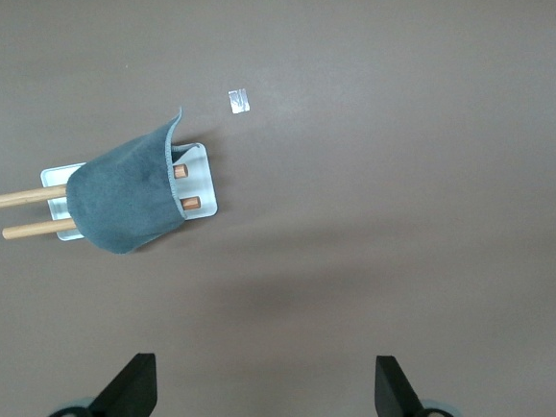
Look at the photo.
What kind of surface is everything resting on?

A plain, smooth grey-brown surface.

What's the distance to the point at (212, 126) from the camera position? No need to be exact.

About 54 cm from the camera.

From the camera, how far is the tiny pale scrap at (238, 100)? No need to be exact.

Estimated at 53 cm.

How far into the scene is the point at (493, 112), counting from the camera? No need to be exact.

53 cm or so.

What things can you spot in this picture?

I can see a blue-green cloth, two wooden sticks, a pale tray, a small shiny silver scrap and two black gripper fingers.

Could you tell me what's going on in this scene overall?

A blue-green cloth is draped over two wooden sticks and a pale tray on the left side of a plain grey-brown surface. A small shiny scrap lies nearby, and the rest of the surface is mostly empty. Two black gripper fingers show at the bottom edge.

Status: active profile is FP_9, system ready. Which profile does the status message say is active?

The active profile is FP_9.

